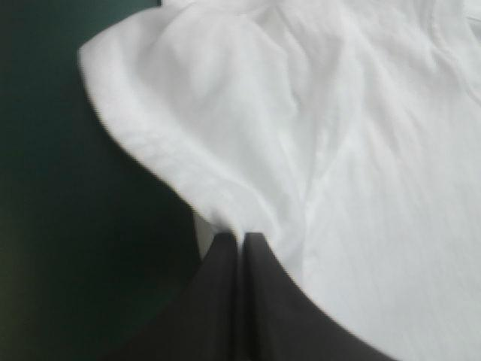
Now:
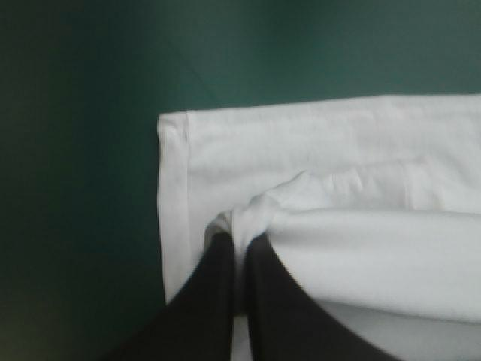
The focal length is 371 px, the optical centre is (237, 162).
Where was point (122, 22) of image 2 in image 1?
out of view
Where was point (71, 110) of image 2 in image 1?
out of view
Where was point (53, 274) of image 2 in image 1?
[52, 159]
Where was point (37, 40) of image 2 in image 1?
out of view
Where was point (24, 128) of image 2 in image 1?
out of view
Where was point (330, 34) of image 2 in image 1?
out of view
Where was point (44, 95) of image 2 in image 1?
out of view
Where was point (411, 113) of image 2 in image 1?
out of view
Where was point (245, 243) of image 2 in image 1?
moved
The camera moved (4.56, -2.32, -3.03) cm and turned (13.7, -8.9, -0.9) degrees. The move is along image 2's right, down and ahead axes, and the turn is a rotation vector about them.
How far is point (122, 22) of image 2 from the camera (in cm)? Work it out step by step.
Same point in image 1: out of view, so can't triangulate
Estimated depth ~ 27.7 cm
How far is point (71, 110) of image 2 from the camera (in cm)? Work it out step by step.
Same point in image 1: out of view, so can't triangulate
Estimated depth ~ 25.0 cm
